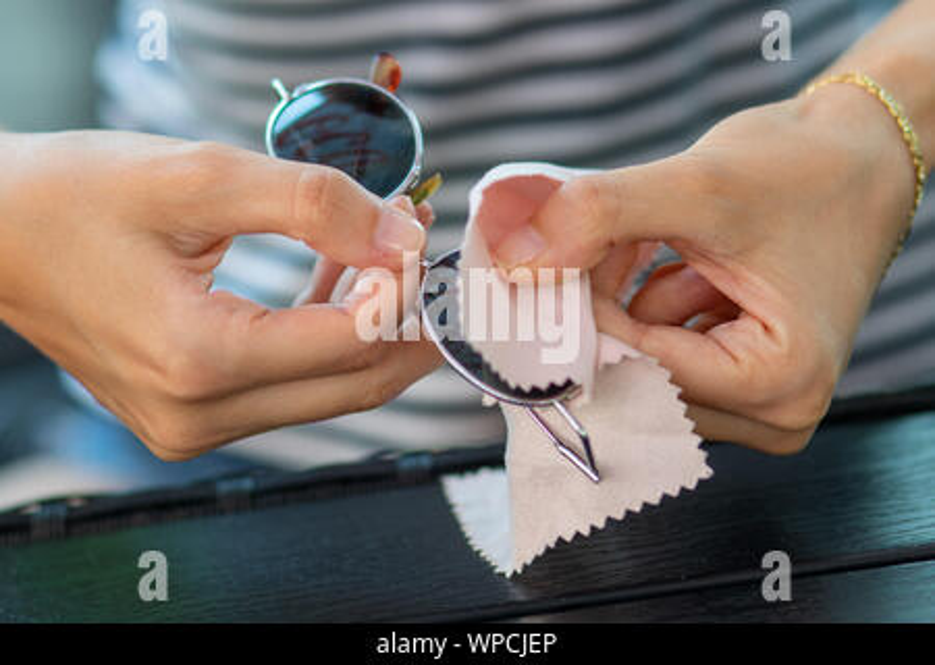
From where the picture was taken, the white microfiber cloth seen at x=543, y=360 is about 0.506 m away.
